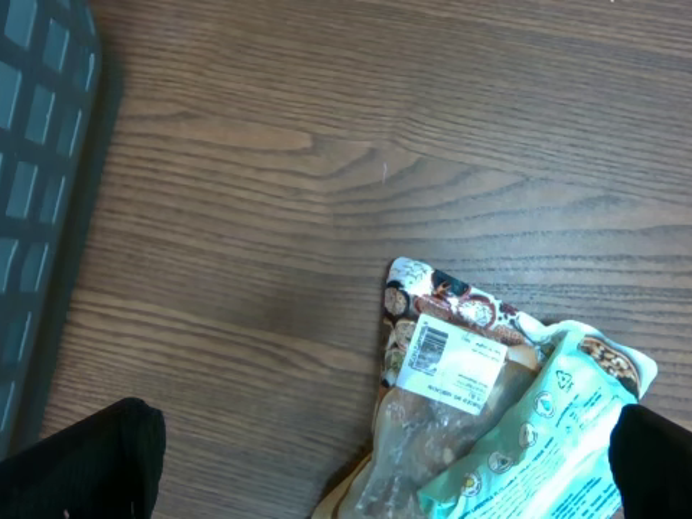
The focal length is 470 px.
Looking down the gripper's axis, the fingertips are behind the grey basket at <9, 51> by 0.14 m.
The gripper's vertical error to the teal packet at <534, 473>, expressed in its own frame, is 0.12 m down.
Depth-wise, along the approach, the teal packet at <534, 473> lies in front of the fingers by 0.08 m.
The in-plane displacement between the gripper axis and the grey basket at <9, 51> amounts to 0.15 m left and 0.07 m up.
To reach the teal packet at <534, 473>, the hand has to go right.
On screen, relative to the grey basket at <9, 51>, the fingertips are lower.
